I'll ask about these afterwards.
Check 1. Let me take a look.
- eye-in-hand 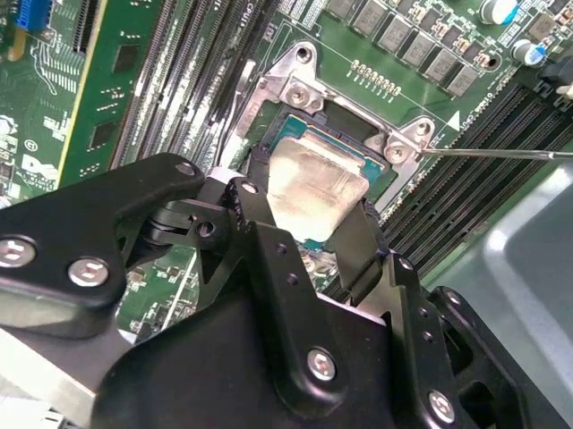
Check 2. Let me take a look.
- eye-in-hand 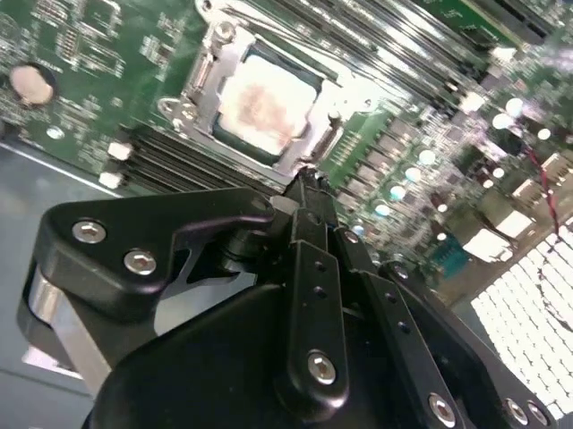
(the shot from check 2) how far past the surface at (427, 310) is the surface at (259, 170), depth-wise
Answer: Roughly 11.1 cm farther from the camera.
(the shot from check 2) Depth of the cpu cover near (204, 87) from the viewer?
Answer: Somewhere near 18.3 cm.
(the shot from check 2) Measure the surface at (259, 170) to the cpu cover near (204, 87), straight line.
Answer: Just about 5.6 cm.
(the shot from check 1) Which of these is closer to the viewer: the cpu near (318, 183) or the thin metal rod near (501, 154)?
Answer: It looks like the thin metal rod is nearer.
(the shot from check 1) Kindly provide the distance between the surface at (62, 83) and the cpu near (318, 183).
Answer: Best guess: 10.6 cm.
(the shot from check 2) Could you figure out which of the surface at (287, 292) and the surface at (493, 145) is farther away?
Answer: The surface at (493, 145) is further away.
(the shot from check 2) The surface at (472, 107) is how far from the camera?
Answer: Somewhere near 17.3 cm.
